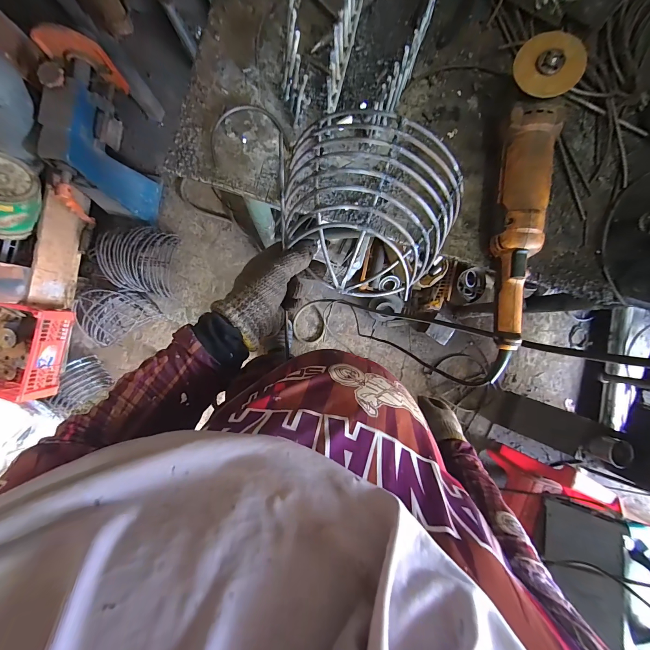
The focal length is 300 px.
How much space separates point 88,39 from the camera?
2.774 ft

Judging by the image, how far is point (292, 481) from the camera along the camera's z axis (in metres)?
0.19

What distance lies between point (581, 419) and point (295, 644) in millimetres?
1360

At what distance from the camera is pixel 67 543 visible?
0.438 ft

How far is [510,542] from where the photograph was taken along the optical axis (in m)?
0.35

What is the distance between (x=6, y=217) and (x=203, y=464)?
1.19 m

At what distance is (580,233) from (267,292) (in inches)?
18.40

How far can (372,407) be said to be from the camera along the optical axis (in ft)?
0.99

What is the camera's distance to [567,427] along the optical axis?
44.41 inches

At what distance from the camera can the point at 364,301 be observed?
4.126ft

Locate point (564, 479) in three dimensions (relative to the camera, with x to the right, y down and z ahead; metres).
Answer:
(0.854, 0.550, 1.084)

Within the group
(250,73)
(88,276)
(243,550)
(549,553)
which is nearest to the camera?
(243,550)

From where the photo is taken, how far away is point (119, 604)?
4.81 inches

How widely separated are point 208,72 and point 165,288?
935 millimetres

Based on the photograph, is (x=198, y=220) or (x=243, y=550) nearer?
(x=243, y=550)

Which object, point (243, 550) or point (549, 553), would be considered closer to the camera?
point (243, 550)

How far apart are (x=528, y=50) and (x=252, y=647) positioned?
0.59 metres

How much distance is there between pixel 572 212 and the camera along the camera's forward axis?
450 millimetres

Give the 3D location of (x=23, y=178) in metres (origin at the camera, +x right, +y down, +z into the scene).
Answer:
(-0.905, -0.441, 0.912)

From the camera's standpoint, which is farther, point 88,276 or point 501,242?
point 88,276

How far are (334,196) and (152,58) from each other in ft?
4.81

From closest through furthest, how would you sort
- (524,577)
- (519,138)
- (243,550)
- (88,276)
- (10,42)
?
(243,550) < (524,577) < (519,138) < (10,42) < (88,276)

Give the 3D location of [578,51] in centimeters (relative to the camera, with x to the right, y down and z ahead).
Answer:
(29.2, -31.4, 34.9)
